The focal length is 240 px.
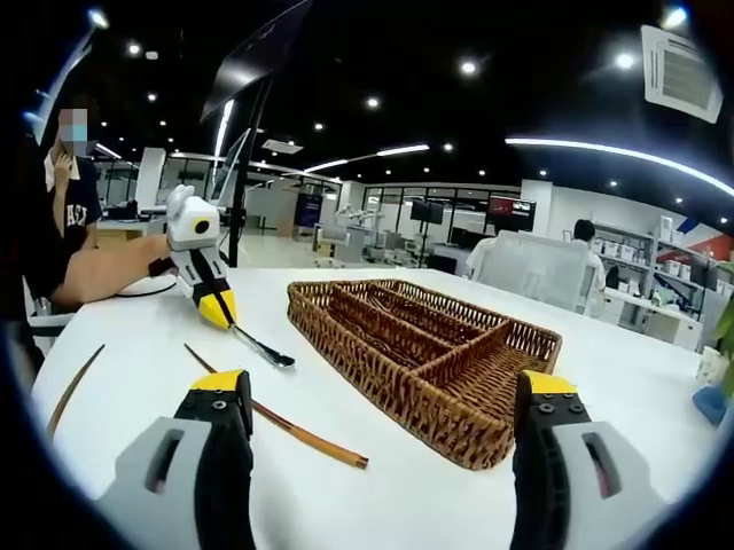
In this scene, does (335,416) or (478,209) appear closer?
(335,416)

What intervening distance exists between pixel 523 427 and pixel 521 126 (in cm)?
409.6

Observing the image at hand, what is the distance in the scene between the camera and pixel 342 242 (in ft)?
15.552

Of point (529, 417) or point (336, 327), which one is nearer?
point (529, 417)

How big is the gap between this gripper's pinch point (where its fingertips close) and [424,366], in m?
0.073

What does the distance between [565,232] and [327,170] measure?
220.89 inches

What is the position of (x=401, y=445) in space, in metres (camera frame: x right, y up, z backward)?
(0.017, -0.139, -0.151)

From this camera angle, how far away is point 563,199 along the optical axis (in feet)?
13.211

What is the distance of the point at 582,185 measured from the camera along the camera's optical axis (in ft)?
12.163

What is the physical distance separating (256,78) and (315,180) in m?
5.410

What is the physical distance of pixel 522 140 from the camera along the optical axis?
9.707ft

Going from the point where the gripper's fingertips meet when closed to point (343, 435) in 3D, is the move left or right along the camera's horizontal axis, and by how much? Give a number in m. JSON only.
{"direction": "left", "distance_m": 0.040}

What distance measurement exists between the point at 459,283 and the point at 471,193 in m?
5.379

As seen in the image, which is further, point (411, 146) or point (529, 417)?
point (411, 146)

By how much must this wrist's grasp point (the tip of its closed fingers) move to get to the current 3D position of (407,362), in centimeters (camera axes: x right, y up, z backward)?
(2.0, -5.7, -13.9)

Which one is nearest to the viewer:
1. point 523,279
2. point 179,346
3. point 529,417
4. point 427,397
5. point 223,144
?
point 529,417

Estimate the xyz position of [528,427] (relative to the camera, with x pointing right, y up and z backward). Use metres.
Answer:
(0.053, -0.059, -0.061)

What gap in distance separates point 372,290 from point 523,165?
522.5cm

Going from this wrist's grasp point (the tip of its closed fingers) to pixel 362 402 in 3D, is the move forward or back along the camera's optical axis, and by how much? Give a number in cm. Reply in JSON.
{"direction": "forward", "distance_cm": 7.0}

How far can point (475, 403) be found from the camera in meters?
0.197

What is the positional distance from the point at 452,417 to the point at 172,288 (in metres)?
0.490

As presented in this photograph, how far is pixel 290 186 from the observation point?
540.8cm

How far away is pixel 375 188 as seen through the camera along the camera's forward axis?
224.86 inches

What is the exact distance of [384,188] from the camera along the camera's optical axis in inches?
224.92

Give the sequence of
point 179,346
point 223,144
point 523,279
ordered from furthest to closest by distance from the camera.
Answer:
point 223,144 → point 523,279 → point 179,346

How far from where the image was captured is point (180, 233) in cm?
23.3

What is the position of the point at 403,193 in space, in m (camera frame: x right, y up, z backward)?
(0.551, 1.787, -5.727)
